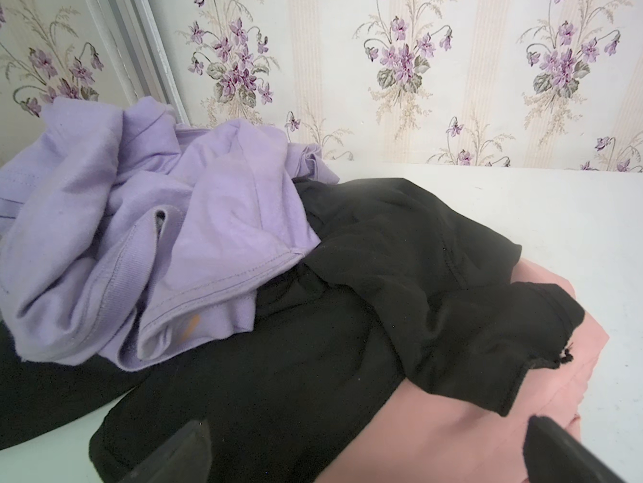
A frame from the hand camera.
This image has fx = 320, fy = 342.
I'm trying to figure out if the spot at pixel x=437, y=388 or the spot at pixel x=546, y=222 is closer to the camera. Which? spot at pixel x=437, y=388
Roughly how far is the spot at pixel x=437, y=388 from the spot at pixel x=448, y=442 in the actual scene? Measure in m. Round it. 0.02
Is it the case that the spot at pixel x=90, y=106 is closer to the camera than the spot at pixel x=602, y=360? No
